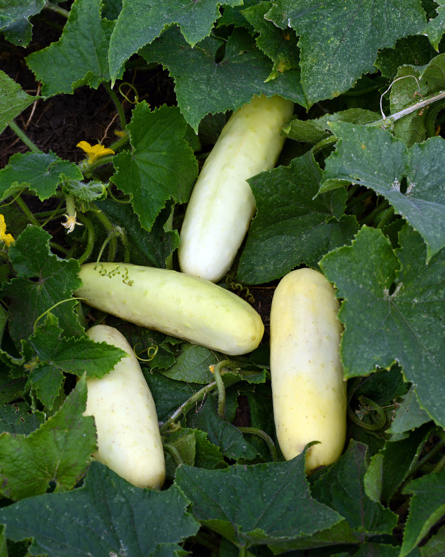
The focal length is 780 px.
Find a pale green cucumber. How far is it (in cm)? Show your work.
Location: (307, 369)
Edges: (300, 270), (313, 467)
Apparent span = √((313 - 300)² + (467 - 270)²) = 197 px
True span ≈ 16.4 cm
Depth = focal length · true span / apparent span = 780 · 16.4 / 197 = 64.9 cm
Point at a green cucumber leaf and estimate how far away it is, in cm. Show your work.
Location: (256, 501)
Edges: (175, 482), (340, 517)
Apparent span = √((340 - 175)² + (517 - 482)²) = 169 px
True span ≈ 12.4 cm
Depth = focal length · true span / apparent span = 780 · 12.4 / 169 = 57.2 cm
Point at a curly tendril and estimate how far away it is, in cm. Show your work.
Location: (114, 273)
Edges: (95, 266), (134, 281)
Apparent span = √((134 - 95)² + (281 - 266)²) = 42 px
True span ≈ 3.9 cm
Depth = focal length · true span / apparent span = 780 · 3.9 / 42 = 72.4 cm
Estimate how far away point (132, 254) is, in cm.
75.4
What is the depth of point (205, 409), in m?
0.686
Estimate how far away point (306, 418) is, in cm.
62.1
